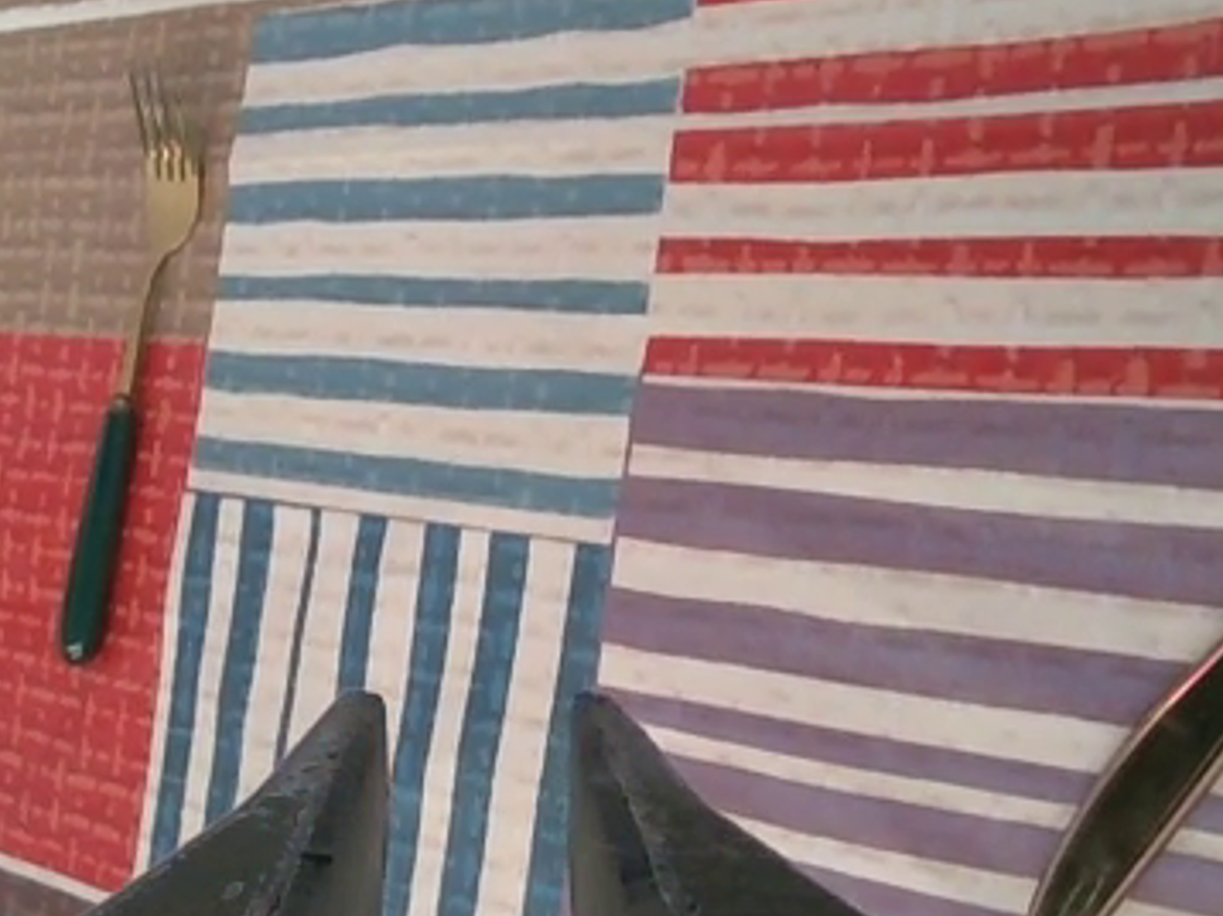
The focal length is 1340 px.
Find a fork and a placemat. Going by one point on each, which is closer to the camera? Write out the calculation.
Fork: pixel (172, 138), depth ~ 42.9 cm
Placemat: pixel (807, 254), depth ~ 31.7 cm
Comparison: 31.7 < 42.9
Answer: placemat
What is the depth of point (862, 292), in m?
0.309
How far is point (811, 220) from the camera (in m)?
0.317
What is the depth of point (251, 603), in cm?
40.3
